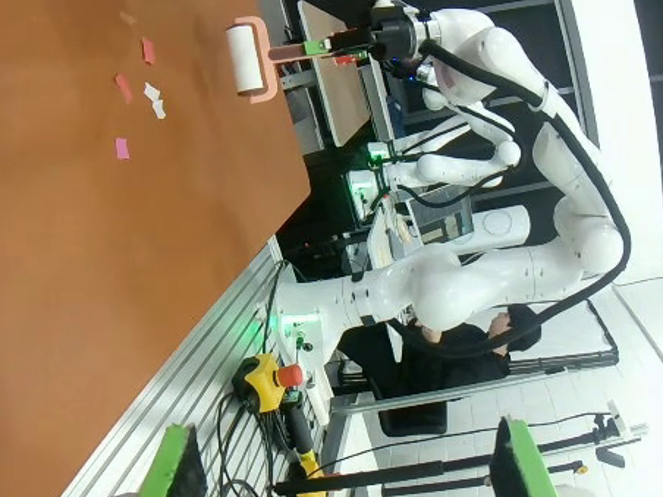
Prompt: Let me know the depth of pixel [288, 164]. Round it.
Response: around 1.1m

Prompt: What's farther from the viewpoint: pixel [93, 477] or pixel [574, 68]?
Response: pixel [574, 68]

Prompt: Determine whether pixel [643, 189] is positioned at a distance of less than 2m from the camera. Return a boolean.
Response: false

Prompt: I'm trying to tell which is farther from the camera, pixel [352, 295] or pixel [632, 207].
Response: pixel [632, 207]

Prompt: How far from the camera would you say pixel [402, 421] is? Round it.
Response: around 3.0m

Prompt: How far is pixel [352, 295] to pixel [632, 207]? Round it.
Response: around 3.5m

